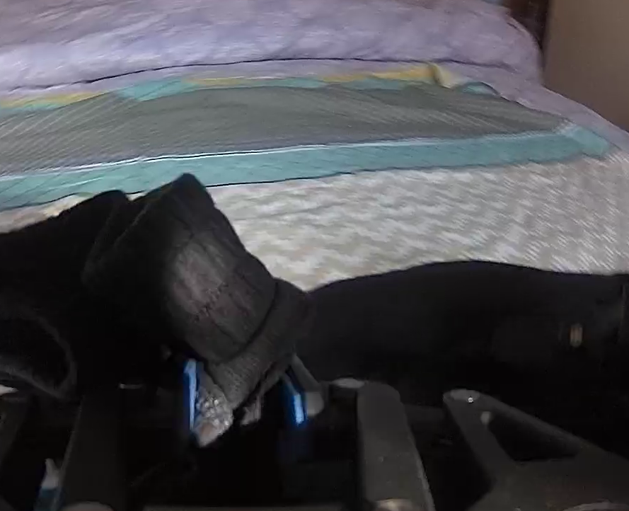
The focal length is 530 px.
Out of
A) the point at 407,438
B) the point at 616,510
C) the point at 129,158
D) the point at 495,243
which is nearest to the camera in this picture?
the point at 616,510

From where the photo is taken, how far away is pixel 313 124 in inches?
25.99

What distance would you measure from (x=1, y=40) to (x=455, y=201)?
3.056 ft

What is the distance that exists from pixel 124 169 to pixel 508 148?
0.47 metres

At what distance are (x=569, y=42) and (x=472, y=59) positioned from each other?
4.311ft

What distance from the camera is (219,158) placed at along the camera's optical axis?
0.55 metres

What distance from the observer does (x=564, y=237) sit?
46.0cm

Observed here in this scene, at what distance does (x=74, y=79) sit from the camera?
882 millimetres

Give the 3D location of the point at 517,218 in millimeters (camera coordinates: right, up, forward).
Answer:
(201, 34, 492)

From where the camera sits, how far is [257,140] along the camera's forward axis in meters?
0.60

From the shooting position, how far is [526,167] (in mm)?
606

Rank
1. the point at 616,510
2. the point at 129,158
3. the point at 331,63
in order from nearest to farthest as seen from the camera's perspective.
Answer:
the point at 616,510
the point at 129,158
the point at 331,63

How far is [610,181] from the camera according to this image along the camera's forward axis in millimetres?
589

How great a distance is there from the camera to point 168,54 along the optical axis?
932 millimetres

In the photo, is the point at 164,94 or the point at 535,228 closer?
the point at 535,228

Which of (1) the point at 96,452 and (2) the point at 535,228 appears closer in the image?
(1) the point at 96,452

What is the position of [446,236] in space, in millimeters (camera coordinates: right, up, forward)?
(116, 16, 449)

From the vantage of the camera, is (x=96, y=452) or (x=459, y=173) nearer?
(x=96, y=452)

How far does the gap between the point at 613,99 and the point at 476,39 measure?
45.65 inches

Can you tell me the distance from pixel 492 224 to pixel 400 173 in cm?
12.5

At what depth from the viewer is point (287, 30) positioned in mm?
1003

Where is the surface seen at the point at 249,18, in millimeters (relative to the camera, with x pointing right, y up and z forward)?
(-122, 479, 986)

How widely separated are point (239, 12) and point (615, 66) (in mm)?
1635
